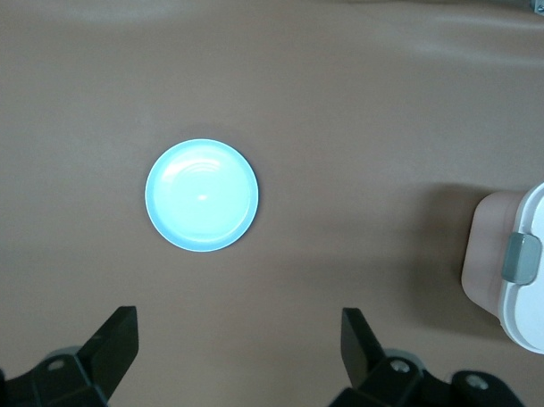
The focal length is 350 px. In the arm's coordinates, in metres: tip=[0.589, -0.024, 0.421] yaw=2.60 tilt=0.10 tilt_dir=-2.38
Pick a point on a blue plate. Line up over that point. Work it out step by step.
Blue plate: at (201, 188)
Going straight down, the gripper lands at: (249, 234)
Offset right in the picture: about -0.079 m
Offset up in the picture: about 0.079 m
Picture right, in the arm's axes = (cos(yaw), sin(yaw)) = (cos(2.60), sin(2.60)) = (-0.857, 0.516)
Picture up, in the arm's axes = (-sin(yaw), cos(yaw)) = (-0.516, -0.857)
Move = offset right * picture right + offset up * picture up = -0.079 * (-0.857, 0.516) + 0.079 * (-0.516, -0.857) = (0.027, -0.108) m
Target = tip + move = (0.589, -0.024) + (0.027, -0.108) = (0.616, -0.132) m
Distance to move = sqrt(0.027^2 + (-0.108)^2) = 0.111 m
Lined up before moving (within 0.02 m)? 0.111 >= 0.02, so no
